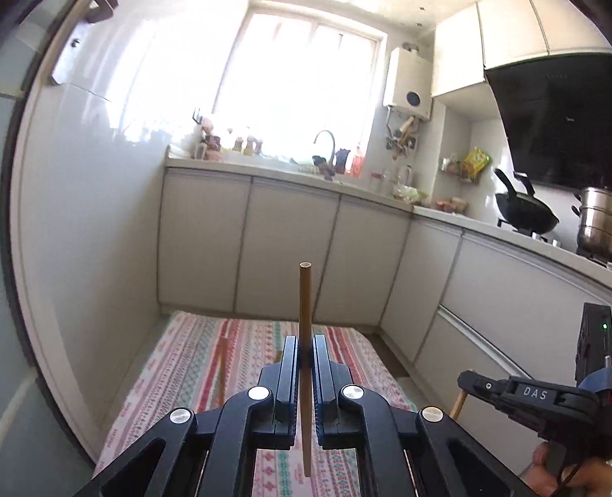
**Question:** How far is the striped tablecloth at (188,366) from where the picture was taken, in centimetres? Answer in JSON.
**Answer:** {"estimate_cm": 47.1}

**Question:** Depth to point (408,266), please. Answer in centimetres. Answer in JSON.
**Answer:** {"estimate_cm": 122.1}

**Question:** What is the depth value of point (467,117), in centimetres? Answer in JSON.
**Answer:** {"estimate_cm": 140.4}

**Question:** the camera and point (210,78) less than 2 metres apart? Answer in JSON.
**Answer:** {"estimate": true}

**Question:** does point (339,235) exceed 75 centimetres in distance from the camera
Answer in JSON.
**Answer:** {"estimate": true}

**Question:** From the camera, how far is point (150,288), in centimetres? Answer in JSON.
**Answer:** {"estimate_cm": 99.8}

